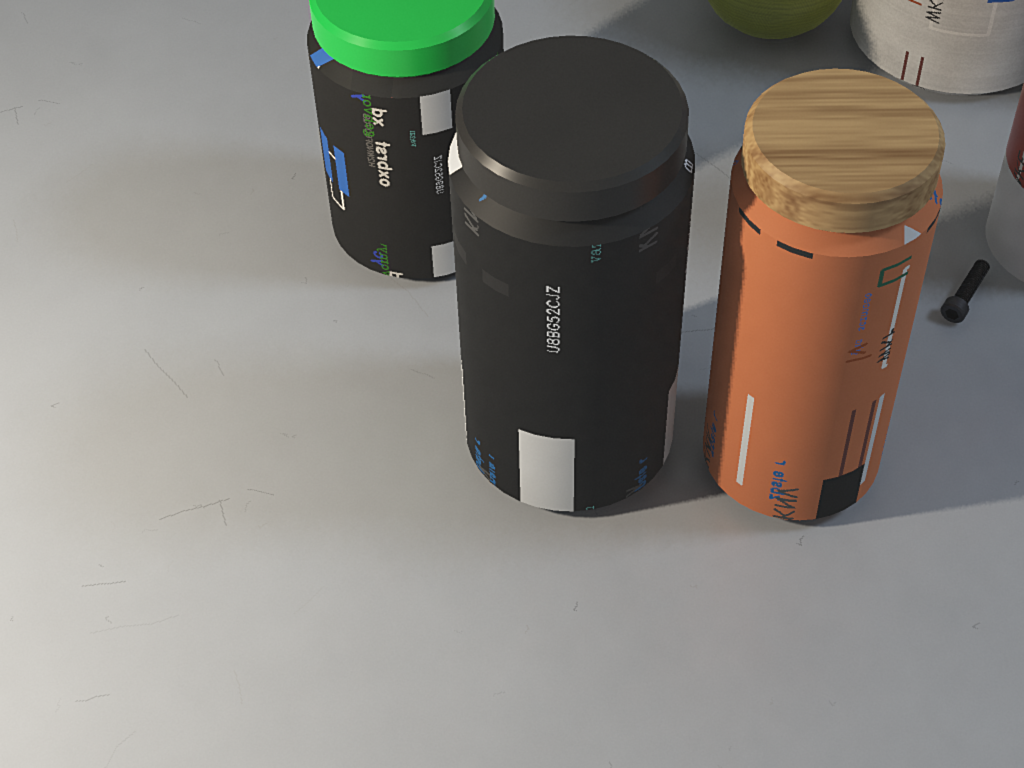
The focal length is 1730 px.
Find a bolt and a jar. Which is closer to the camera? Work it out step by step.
Bolt: at (964, 294), depth ≈ 63.3 cm
Jar: at (819, 288), depth ≈ 48.6 cm
Depths: 48.6 < 63.3
Answer: jar
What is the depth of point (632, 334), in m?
0.51
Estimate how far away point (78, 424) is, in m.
0.61
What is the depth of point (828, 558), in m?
0.57
